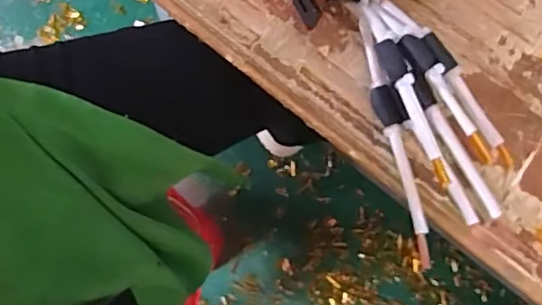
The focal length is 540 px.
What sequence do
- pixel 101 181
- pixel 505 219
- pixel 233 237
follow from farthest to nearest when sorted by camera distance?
pixel 233 237 → pixel 101 181 → pixel 505 219

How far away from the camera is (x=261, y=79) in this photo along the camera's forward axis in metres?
0.45

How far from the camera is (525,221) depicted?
410mm

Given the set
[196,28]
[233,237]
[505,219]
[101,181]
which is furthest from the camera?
[233,237]

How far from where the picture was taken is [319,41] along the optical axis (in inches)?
17.21

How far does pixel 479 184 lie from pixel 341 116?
115mm

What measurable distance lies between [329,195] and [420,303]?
0.27 meters

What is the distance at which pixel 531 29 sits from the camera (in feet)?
1.47

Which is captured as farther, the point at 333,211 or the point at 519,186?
the point at 333,211

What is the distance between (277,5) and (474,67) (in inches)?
6.74

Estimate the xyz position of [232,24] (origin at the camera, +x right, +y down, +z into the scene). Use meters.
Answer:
(-0.032, -0.108, 0.441)

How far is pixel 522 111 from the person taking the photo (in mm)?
430

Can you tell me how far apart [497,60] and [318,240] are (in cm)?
72.2

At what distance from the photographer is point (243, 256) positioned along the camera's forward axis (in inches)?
43.09

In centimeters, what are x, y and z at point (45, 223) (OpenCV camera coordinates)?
(-19.0, 5.8, 46.8)

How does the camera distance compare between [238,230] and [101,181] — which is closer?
[101,181]

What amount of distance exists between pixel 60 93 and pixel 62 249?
13.4 cm

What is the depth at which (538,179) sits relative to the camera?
41.9 centimetres

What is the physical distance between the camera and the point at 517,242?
1.334ft

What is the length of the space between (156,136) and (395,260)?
0.74 m

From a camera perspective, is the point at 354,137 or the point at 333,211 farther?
the point at 333,211

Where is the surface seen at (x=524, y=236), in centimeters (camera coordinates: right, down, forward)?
(18.8, 6.0, 40.8)

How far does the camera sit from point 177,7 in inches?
17.80
